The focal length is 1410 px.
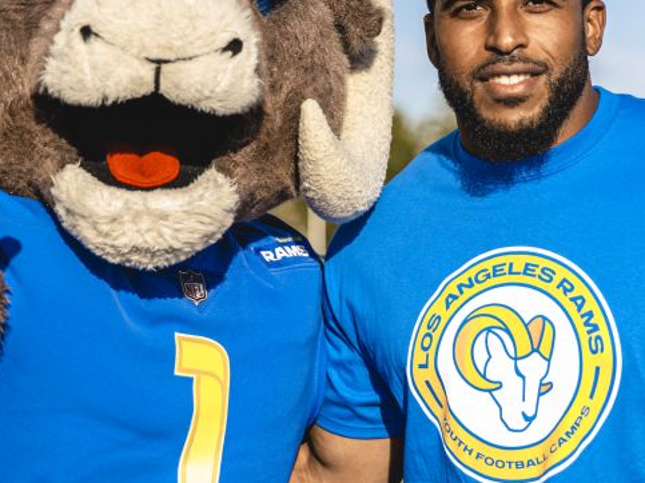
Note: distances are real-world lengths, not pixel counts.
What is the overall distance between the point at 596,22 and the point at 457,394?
737mm

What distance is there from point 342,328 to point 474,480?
39cm

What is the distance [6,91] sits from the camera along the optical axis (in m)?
2.13

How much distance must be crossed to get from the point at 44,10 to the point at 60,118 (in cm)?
18

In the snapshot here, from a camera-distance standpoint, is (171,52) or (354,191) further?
(354,191)

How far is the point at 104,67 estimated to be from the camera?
1.93 m

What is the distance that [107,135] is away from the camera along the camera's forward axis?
2.06 m

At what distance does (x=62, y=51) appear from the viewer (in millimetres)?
1971

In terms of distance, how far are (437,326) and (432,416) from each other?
0.50 feet

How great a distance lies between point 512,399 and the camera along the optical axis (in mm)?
2264

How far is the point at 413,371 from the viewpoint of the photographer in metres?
2.37

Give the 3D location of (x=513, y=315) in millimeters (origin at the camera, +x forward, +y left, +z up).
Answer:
(2268, -307, -119)

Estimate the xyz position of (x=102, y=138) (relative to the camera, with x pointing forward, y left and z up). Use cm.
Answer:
(207, 32, 15)

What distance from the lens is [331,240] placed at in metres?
2.58

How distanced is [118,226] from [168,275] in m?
0.21

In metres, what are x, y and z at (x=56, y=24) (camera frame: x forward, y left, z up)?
(2.02, 0.38, 0.31)

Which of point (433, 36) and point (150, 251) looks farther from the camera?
point (433, 36)

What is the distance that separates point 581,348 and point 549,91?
0.43 m

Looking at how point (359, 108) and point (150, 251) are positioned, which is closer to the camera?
point (150, 251)

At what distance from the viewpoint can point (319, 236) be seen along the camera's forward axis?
36591 millimetres

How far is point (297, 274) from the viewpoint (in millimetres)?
2413
